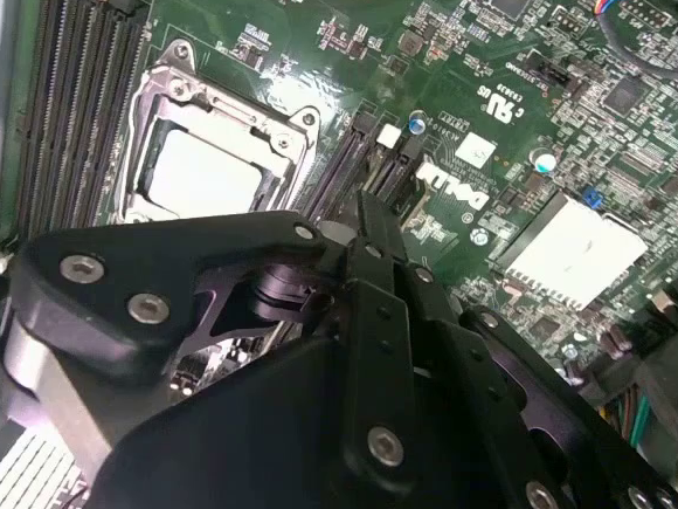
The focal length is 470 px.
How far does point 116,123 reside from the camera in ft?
0.644

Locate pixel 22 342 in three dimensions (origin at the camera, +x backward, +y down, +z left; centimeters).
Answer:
(-7.1, 1.4, 4.9)

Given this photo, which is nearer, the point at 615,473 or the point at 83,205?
the point at 615,473

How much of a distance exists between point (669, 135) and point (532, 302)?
0.308ft

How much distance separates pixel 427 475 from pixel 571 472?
4.3cm

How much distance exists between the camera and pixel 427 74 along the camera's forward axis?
0.580ft

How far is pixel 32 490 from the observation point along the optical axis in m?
0.230

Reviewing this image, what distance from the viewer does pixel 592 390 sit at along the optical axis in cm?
23.9

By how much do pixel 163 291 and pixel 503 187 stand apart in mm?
162

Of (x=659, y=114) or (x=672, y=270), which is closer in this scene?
(x=659, y=114)

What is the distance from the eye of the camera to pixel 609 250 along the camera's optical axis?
0.200 meters

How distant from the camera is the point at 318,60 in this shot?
177mm

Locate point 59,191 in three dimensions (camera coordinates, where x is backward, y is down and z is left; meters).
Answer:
(-0.219, -0.030, 0.134)

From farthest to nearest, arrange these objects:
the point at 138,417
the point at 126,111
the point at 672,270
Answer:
1. the point at 672,270
2. the point at 126,111
3. the point at 138,417

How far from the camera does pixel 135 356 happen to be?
0.223ft

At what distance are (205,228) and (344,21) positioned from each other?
110mm

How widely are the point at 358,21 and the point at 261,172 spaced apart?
0.236ft

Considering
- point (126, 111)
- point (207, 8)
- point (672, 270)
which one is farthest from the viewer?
point (672, 270)

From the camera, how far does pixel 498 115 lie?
18.3 cm

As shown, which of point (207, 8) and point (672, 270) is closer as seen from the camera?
point (207, 8)

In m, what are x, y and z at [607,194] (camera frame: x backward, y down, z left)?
(-0.197, -0.026, -0.115)

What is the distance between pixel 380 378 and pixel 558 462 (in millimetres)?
52

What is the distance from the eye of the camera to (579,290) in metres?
0.212
